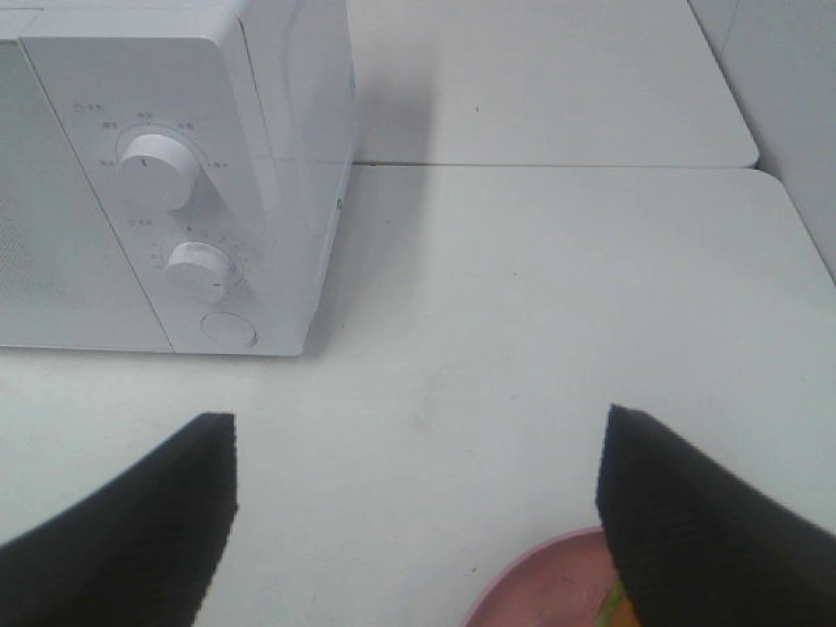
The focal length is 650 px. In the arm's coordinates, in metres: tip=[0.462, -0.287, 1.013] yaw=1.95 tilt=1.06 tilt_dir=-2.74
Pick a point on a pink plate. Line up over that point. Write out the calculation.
Pink plate: at (534, 587)
Going straight down, the gripper lands: below the picture
Error right in the picture: about 0.059 m
Error up in the picture: about 0.049 m
Picture right, in the arm's axes = (cos(yaw), sin(yaw)) = (cos(1.95), sin(1.95)) = (-0.370, 0.929)
Picture up, in the arm's axes = (-sin(yaw), cos(yaw)) = (-0.929, -0.370)
Move = error right * picture right + error up * picture up = 0.059 * (-0.370, 0.929) + 0.049 * (-0.929, -0.370) = (-0.067, 0.037) m
Goal = tip + move = (0.462, -0.287) + (-0.067, 0.037) = (0.395, -0.250) m
Distance to move = sqrt((-0.067)^2 + 0.037^2) = 0.077 m
Lined up to begin with (within 0.02 m)? 0.077 >= 0.02, so no
